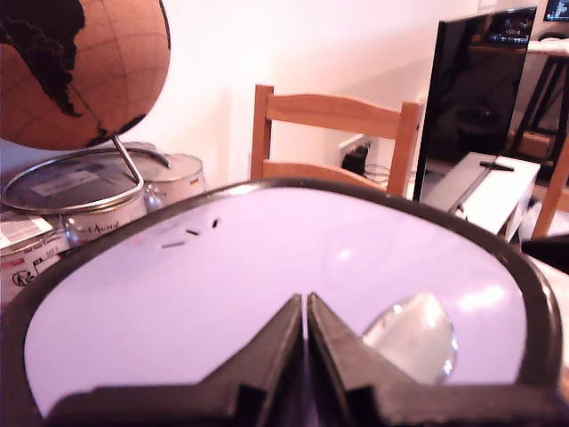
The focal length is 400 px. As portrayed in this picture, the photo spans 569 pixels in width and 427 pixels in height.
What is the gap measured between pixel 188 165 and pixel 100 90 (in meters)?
0.186

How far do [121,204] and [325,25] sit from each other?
2.765 feet

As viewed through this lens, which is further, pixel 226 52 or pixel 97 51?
pixel 226 52

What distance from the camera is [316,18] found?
1.041 metres

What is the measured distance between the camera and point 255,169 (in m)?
0.868

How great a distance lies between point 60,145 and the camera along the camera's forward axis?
0.433m

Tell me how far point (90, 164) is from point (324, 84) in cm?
74.5

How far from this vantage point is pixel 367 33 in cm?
125.2

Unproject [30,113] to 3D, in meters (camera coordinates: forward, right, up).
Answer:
(0.384, -0.244, 0.095)

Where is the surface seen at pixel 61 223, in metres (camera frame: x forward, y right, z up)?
(0.432, -0.241, -0.012)

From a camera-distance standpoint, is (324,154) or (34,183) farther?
(324,154)

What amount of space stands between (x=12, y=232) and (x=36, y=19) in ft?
0.681

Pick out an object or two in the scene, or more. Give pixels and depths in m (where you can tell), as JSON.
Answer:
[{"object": "dark screen", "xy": [476, 90]}, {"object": "globe", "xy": [80, 63], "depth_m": 0.373}, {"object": "wooden chair", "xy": [333, 113], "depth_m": 0.759}]

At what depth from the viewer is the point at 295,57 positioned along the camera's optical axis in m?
1.021

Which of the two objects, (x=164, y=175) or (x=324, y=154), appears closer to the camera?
(x=164, y=175)

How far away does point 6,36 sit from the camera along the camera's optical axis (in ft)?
1.103

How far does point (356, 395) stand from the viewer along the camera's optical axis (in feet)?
0.218

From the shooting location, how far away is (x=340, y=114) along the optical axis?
0.752 m
